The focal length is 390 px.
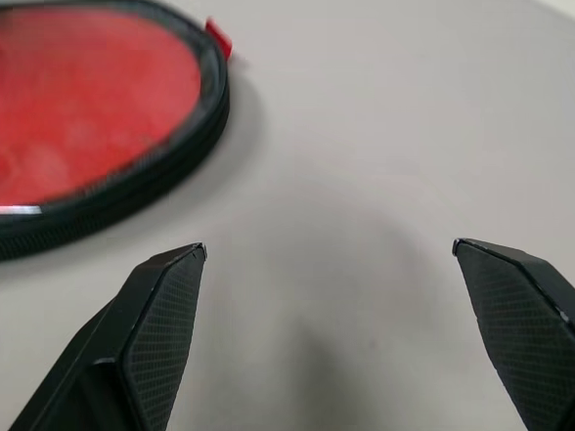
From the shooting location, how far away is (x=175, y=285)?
0.080m

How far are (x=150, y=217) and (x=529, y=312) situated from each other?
14.2cm

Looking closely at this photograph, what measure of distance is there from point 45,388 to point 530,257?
0.091 metres

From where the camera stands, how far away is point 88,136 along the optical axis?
0.168 m

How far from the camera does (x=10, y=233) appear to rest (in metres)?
0.138

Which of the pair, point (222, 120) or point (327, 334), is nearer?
point (327, 334)

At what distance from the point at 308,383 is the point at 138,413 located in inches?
2.70

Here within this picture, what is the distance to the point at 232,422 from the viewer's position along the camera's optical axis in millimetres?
107

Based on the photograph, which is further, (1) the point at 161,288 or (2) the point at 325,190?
(2) the point at 325,190

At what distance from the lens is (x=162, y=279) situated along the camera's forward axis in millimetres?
74

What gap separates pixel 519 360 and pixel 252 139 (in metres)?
0.161

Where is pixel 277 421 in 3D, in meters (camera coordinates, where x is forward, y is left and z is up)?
(0.111, 0.003, -0.060)

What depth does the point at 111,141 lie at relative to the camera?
0.548ft

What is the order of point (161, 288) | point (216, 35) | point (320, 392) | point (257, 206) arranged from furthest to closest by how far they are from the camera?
point (216, 35)
point (257, 206)
point (320, 392)
point (161, 288)

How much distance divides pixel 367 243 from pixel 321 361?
5.5 cm

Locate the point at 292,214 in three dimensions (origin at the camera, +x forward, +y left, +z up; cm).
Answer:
(17.1, -0.2, 0.0)

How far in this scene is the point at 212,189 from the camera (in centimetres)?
17.9

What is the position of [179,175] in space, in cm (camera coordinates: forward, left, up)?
(17.7, 4.9, 1.8)

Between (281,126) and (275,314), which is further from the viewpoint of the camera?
(281,126)

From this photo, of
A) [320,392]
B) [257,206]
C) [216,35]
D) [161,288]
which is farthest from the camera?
[216,35]

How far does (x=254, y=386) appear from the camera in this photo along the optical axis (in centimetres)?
11.6

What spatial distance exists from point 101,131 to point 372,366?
14.8cm

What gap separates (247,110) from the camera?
0.220 meters
